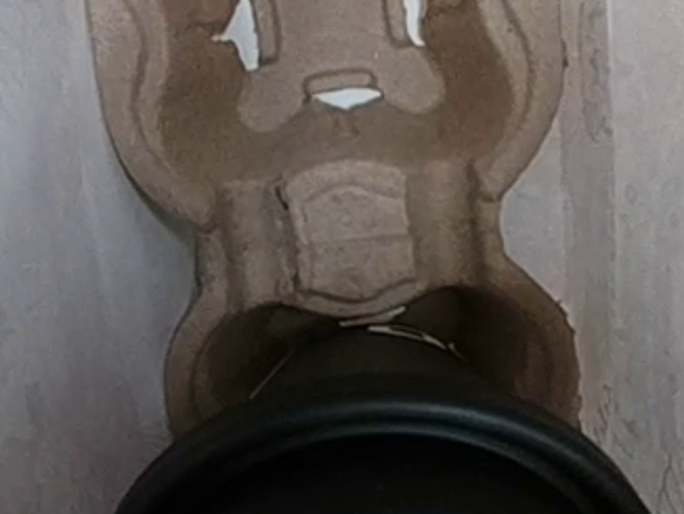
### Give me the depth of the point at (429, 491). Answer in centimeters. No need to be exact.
That's 7 centimeters.

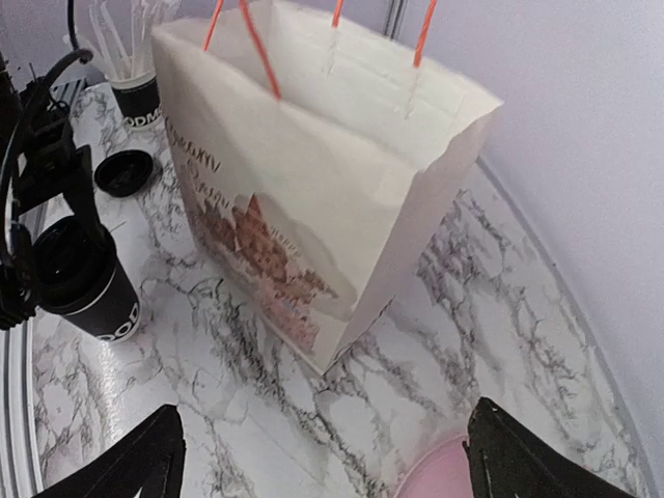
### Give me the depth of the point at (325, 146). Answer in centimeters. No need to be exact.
That's 15 centimeters.

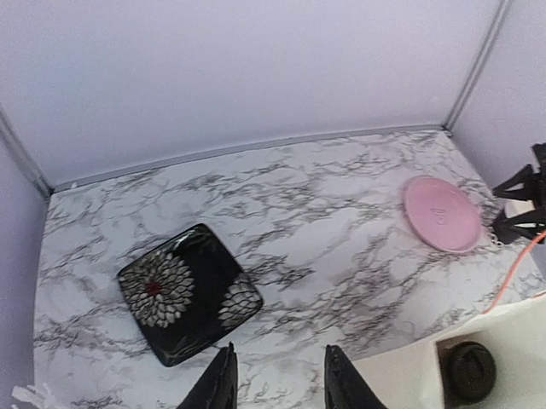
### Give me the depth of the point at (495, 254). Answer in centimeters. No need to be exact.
That's 52 centimeters.

